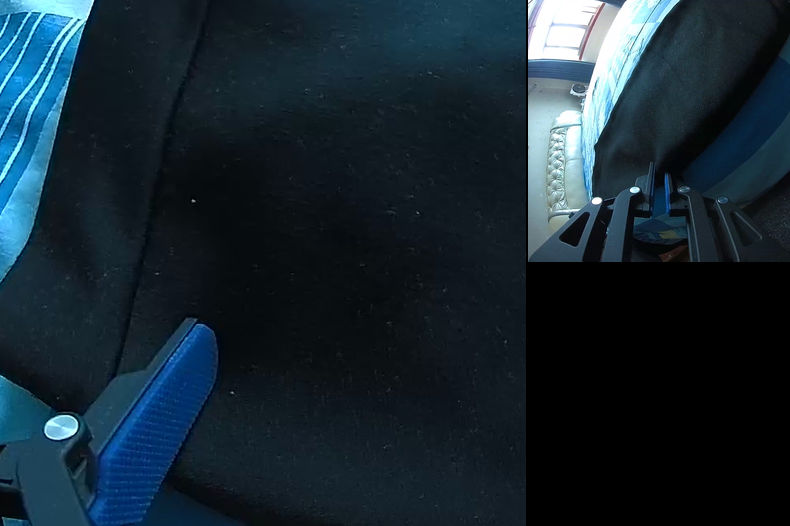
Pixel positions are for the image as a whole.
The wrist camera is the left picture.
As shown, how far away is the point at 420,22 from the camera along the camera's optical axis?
13.1cm

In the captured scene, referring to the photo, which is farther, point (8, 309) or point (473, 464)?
point (8, 309)

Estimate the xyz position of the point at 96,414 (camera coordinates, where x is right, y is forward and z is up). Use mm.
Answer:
(-31, 85, -28)

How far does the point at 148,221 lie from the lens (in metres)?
0.128

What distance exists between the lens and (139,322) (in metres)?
0.121

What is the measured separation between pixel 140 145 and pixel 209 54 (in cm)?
3.3

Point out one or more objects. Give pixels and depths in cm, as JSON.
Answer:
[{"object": "black pants", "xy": [409, 164], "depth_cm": 11.7}]

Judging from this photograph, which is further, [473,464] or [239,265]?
[239,265]

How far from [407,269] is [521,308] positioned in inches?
1.13

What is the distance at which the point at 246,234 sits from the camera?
121mm

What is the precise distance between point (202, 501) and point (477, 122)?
116mm

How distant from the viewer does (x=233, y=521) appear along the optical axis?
11.1 cm

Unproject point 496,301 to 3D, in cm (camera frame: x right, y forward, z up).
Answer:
(5.3, 10.7, -1.0)

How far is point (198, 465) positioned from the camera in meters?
0.106

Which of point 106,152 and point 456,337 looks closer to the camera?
point 456,337

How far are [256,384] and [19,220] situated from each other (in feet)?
0.315

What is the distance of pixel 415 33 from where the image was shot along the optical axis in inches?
5.08

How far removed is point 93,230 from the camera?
0.424 feet
